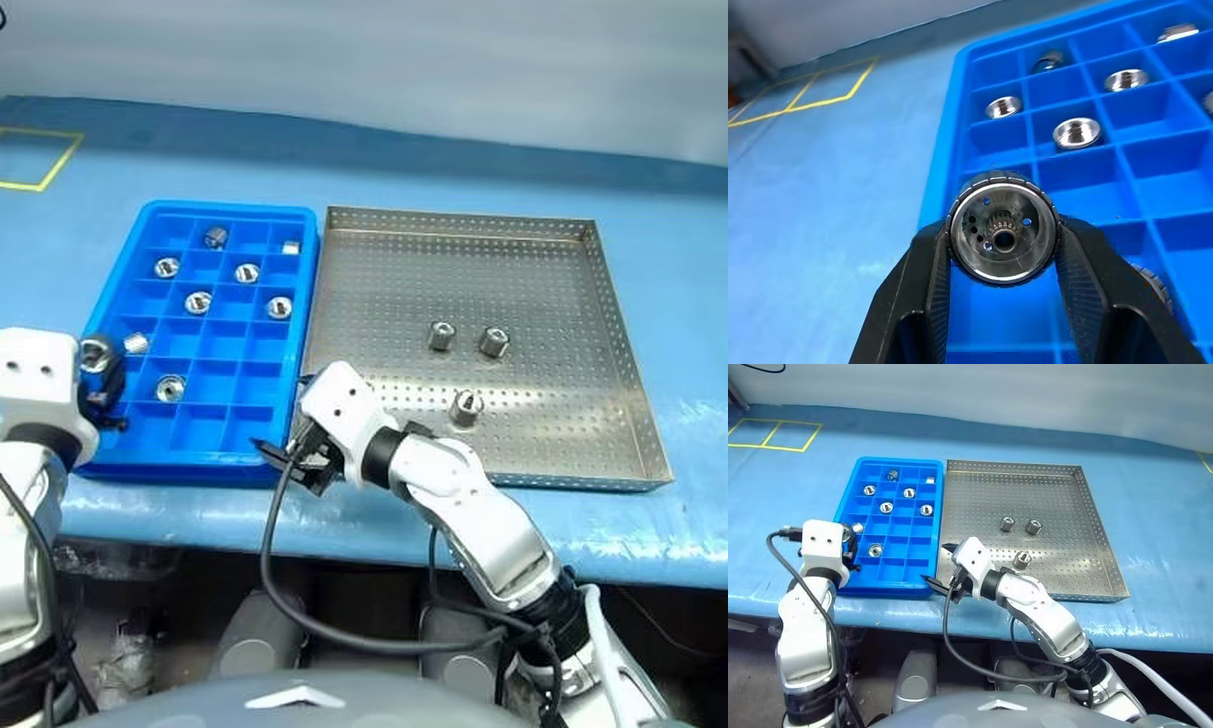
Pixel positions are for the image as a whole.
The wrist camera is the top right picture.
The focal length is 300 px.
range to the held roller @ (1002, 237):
9.5 cm
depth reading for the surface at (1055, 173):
20.0 cm
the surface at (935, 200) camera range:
17.1 cm
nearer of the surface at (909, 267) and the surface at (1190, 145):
The surface at (909, 267)
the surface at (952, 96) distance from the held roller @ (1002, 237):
17.4 cm
